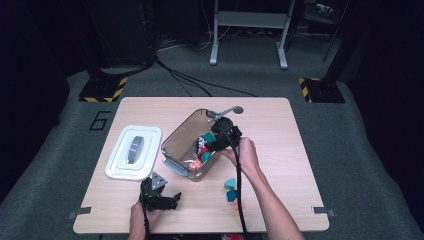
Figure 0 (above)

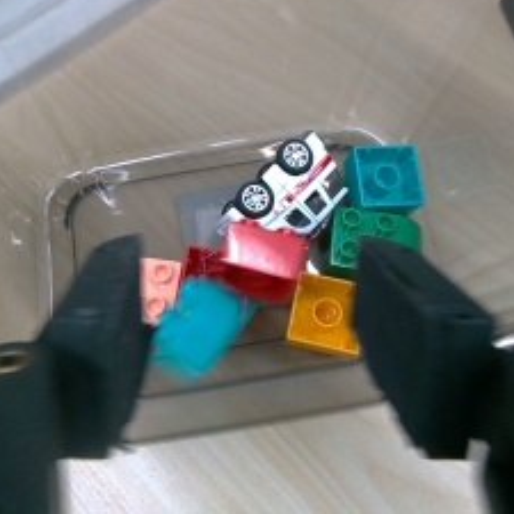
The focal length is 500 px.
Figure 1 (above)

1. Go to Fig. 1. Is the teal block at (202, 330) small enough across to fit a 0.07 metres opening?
Yes
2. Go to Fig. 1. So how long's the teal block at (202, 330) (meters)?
About 0.045 metres
